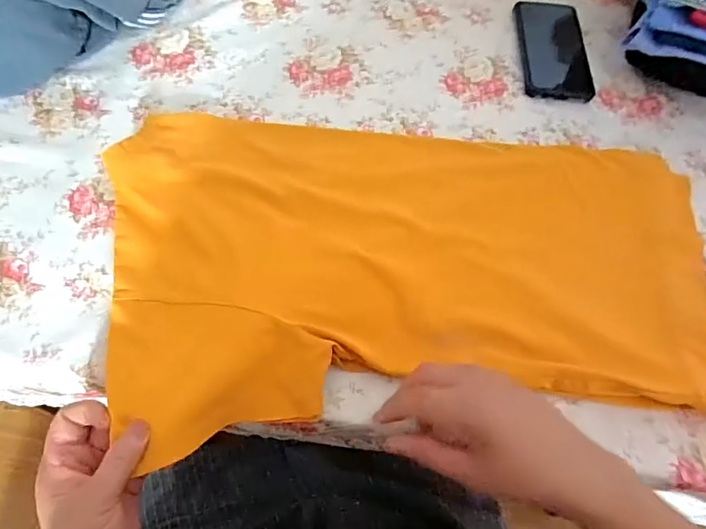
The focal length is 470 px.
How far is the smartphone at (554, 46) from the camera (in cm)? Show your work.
Edge pixels: (544, 2), (560, 100)
Physical span across the line of sight ~ 12.0 cm
Span in pixels = sqrt((560 - 544)**2 + (100 - 2)**2) = 99 px
Distance from the camera = focal length * physical span / span in pixels = 470 * 12.0 / 99 = 57.0 cm
